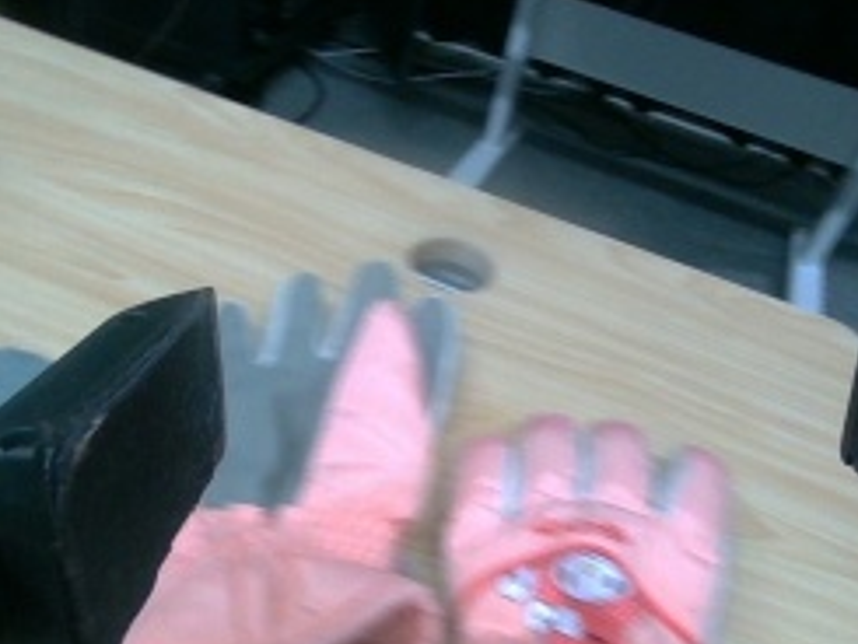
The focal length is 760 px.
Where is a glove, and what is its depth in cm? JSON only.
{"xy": [586, 540], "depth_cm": 25.6}
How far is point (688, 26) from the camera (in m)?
1.69
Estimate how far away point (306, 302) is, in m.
0.35
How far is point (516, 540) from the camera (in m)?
0.26
